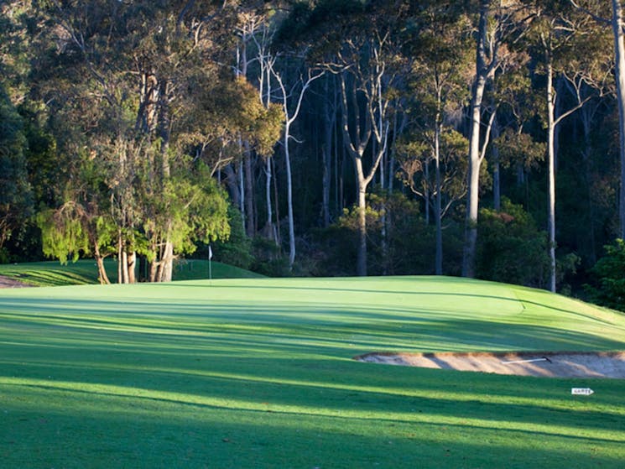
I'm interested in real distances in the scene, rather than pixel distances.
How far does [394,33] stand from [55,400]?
34329 millimetres

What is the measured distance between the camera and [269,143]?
37.1m

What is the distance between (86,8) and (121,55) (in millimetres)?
2730

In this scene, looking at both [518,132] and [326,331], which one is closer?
[326,331]

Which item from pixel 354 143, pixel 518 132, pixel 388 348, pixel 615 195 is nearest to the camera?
pixel 388 348

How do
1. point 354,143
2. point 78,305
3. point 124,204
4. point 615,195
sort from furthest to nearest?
point 354,143, point 615,195, point 124,204, point 78,305

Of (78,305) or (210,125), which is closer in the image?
(78,305)

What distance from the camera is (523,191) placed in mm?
53719

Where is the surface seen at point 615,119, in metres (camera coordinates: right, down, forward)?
(18.01, -6.83, 47.03)

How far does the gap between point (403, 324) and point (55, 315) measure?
6.30m

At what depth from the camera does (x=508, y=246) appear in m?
35.2

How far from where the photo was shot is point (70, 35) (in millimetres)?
35844

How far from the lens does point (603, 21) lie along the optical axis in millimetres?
28516

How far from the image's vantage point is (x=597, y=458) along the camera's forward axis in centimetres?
553

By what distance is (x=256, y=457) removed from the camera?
17.0ft

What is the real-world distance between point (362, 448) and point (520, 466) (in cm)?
107

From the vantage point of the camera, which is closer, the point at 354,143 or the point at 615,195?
the point at 615,195

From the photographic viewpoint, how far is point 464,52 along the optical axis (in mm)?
38750

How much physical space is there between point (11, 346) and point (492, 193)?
1942 inches

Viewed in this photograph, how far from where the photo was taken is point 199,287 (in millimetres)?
22422

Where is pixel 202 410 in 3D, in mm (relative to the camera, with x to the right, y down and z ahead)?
(-908, 1455, 6531)

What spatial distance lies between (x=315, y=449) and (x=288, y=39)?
3475cm

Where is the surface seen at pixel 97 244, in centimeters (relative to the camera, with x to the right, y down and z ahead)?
(-897, 42, 3303)
